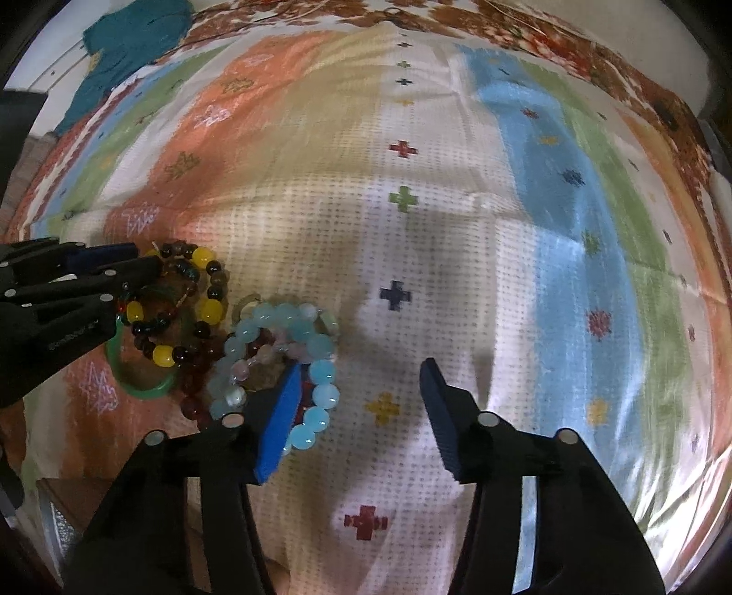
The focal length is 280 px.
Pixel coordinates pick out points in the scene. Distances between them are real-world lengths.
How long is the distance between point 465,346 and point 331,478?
0.297ft

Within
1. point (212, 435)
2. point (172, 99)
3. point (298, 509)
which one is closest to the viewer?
point (212, 435)

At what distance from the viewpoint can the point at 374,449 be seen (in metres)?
0.116

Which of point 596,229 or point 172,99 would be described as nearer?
point 596,229

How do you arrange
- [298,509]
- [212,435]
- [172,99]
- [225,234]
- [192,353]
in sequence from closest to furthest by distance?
1. [212,435]
2. [298,509]
3. [192,353]
4. [225,234]
5. [172,99]

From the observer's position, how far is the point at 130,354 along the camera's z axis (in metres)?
0.131

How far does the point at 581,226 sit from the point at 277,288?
20.9 centimetres

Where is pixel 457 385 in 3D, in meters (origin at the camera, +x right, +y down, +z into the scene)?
(0.044, 0.041, 0.126)

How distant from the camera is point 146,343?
0.122 metres

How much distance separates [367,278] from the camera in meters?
0.144

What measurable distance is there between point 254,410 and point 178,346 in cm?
7.5

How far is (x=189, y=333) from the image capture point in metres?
0.135

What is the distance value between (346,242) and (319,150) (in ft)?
0.261

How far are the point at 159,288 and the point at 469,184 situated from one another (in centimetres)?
20.6

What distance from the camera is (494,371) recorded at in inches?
5.00

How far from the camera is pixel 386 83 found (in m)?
0.213

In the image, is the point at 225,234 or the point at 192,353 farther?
the point at 225,234

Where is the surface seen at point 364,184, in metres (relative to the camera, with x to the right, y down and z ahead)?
(0.000, -0.068, 0.156)

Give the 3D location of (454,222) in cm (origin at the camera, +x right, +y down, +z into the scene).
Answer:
(5.0, -4.3, 14.8)

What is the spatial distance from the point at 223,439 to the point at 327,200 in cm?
13.3

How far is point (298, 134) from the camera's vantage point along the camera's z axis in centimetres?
18.3

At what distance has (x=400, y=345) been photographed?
5.23 inches

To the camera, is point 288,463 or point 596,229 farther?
point 596,229
